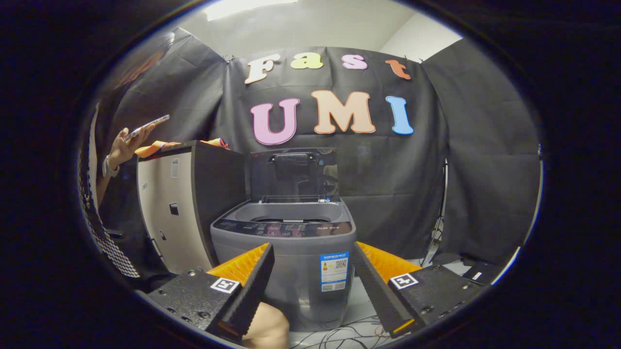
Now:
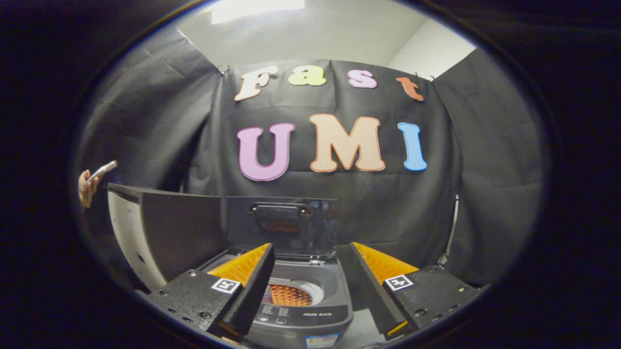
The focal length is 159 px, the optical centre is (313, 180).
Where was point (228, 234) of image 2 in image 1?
[249, 188]
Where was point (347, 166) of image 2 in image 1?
[344, 129]
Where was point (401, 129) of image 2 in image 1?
[389, 101]
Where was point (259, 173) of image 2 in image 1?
[271, 138]
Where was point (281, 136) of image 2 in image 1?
[289, 109]
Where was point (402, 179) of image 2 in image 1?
[391, 140]
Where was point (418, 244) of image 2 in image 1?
[412, 199]
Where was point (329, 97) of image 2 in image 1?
[326, 77]
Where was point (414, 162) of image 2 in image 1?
[401, 127]
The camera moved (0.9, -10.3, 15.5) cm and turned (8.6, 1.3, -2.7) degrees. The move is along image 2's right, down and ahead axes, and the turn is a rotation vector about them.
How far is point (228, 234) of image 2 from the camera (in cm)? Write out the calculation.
Same point in image 1: (249, 188)
Lens distortion: too large to triangulate
Depth by eye ≈ 42.9 cm
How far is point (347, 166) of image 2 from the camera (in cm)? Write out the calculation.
Same point in image 1: (344, 129)
Lens distortion: too large to triangulate
Depth by eye ≈ 65.8 cm
